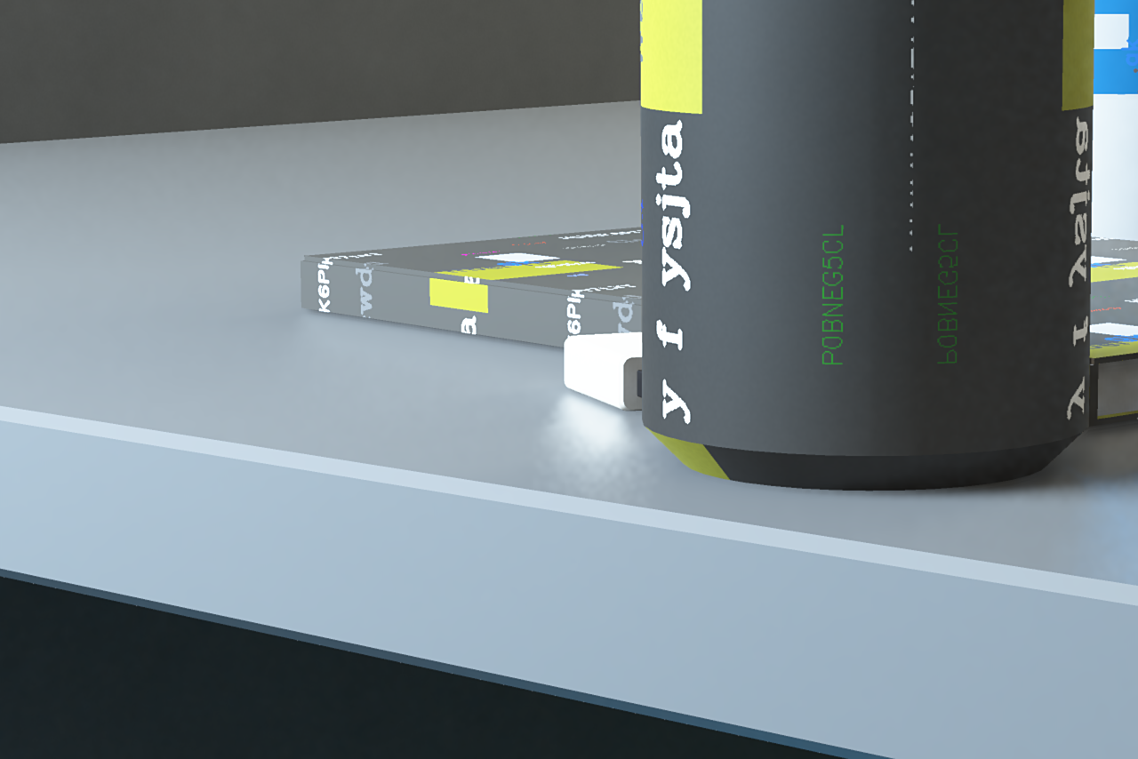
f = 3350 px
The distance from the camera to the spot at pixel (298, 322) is 2.2 ft.
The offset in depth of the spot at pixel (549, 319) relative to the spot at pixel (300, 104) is -2.2 ft.
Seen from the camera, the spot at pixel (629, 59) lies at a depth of 4.8 ft.
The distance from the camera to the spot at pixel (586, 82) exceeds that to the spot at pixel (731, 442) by 3.1 ft.
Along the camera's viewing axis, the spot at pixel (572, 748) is 4.8 ft out.
